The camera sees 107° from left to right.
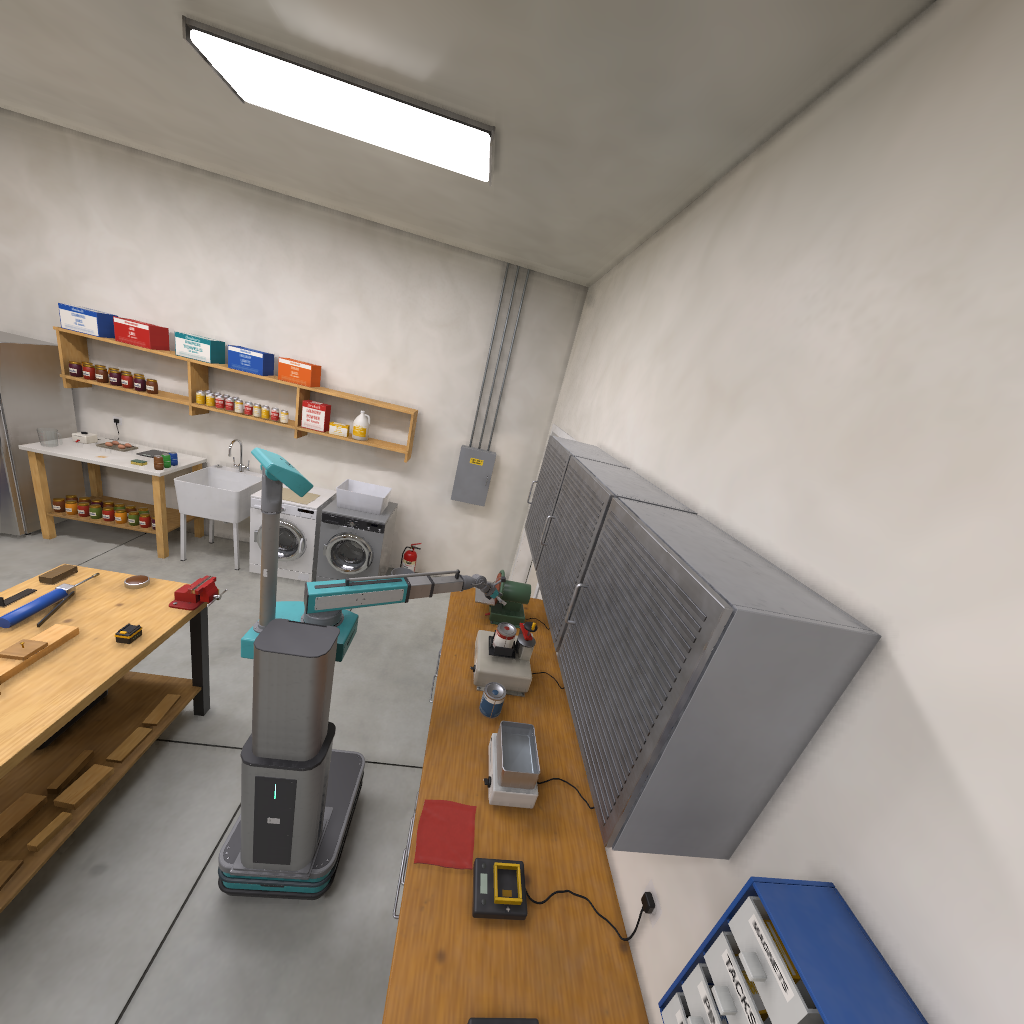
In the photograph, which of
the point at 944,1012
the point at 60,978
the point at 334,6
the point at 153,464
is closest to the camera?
the point at 944,1012

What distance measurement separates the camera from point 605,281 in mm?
3090

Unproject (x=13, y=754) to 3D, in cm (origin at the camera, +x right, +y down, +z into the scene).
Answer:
(-164.6, 80.1, 124.7)

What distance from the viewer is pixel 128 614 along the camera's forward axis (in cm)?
187.8

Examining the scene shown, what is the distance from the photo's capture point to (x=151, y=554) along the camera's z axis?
371.6cm

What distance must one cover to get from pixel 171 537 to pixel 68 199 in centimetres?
303.0

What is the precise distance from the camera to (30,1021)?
4.276 feet

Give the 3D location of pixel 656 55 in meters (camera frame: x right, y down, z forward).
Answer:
(0.433, -1.368, 1.131)

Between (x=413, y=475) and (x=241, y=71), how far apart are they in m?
2.966

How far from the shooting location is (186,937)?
1.556 metres

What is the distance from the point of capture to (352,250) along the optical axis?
3.426 m

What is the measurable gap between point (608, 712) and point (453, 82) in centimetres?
226.7

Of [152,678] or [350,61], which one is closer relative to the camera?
[350,61]

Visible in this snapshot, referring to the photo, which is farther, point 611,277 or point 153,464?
point 153,464

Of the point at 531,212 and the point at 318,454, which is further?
the point at 318,454

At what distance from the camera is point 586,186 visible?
192.8 centimetres

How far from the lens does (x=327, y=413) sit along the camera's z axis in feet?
12.211

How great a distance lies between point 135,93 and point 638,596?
3826 millimetres

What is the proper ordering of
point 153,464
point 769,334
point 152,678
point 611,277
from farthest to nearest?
point 153,464 → point 611,277 → point 152,678 → point 769,334

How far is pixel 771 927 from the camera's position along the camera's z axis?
66.0cm

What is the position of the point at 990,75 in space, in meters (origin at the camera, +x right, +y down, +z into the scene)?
(0.892, -0.813, 0.704)

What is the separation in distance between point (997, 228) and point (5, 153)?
598.2 centimetres

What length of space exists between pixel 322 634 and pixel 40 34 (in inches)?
127.86
